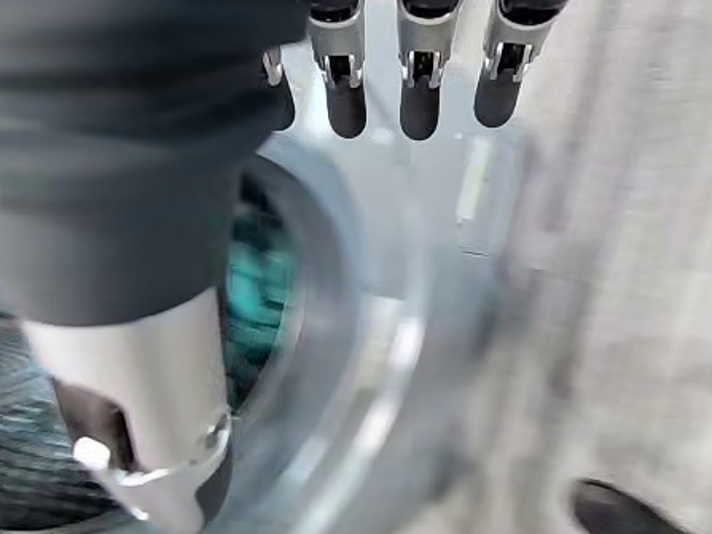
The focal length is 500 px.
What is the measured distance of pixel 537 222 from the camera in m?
0.644

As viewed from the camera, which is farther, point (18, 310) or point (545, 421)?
point (545, 421)

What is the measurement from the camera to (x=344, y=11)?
144 millimetres

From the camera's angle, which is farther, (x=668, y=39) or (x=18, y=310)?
(x=668, y=39)

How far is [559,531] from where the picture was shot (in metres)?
0.628

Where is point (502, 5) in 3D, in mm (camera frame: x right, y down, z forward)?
(28, -50, 95)

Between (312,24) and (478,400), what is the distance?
1.809 ft

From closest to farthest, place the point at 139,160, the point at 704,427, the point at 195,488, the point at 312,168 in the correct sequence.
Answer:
the point at 139,160
the point at 195,488
the point at 312,168
the point at 704,427

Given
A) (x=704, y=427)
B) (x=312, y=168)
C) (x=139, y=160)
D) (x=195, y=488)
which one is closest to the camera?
(x=139, y=160)

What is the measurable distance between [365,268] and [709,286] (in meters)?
0.403

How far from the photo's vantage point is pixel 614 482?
1.946ft

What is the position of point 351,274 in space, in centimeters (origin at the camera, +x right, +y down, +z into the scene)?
(-0.4, 0.7, 43.4)

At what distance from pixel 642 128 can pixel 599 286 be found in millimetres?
197

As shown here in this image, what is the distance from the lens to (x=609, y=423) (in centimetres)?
59.9

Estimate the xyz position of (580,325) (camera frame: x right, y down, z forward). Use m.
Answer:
(0.285, 0.075, 0.625)

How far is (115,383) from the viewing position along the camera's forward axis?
73 millimetres

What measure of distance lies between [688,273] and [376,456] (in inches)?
15.94

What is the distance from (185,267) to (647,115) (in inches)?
26.20

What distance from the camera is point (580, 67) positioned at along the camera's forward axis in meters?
0.639

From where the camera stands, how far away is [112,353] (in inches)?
2.73

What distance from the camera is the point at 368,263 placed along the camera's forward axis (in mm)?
431

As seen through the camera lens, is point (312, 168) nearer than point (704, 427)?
Yes

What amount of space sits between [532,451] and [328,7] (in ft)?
2.147
